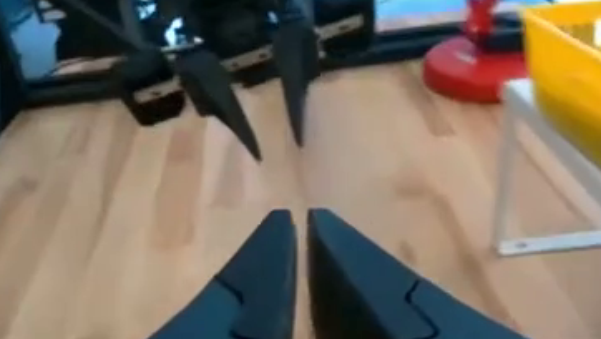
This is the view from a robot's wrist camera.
When pixel (422,231) and pixel (548,321) are compared by camera distance, the farther is pixel (422,231).
The segment joining pixel (548,321) and pixel (98,278) has a length of 32.9 cm.
Relative to the camera, pixel (45,198) sits at a depth of 53.3 cm.
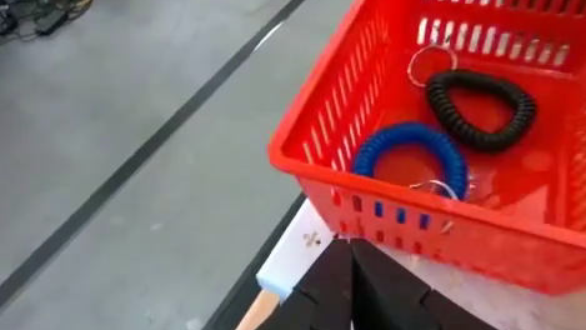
When pixel (164,314) and the red basket at (486,215) are compared by camera distance, the farther is pixel (164,314).
The segment joining pixel (297,84) and the red basket at (486,215) has a length of 166.5 cm.
Relative to the camera, pixel (297,84) sits at a depth of 173.3 cm.
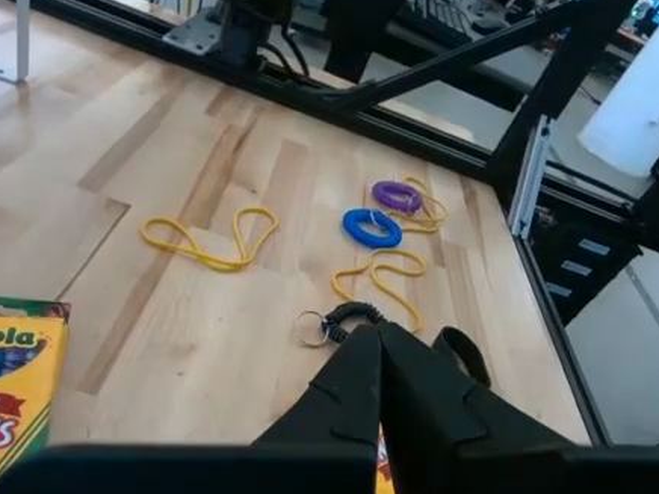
When pixel (360,405) and pixel (505,376) are compared by camera distance, the farther is pixel (505,376).
The segment joining pixel (381,479) and pixel (466,321) has a length of 18.1 cm.
Relative to the camera, pixel (381,479) sits at a depth of 24.9 cm.
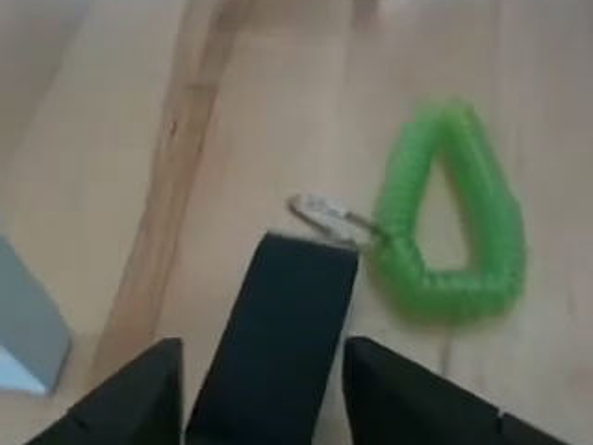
When the flat black tag at (278,323) and pixel (171,427) are compared by camera distance, the farther is the flat black tag at (278,323).
The segment joining pixel (171,427) and the flat black tag at (278,323) has a length of 3.4 cm.
Relative to the camera, pixel (499,336) sits at a depth of 13.3 cm.
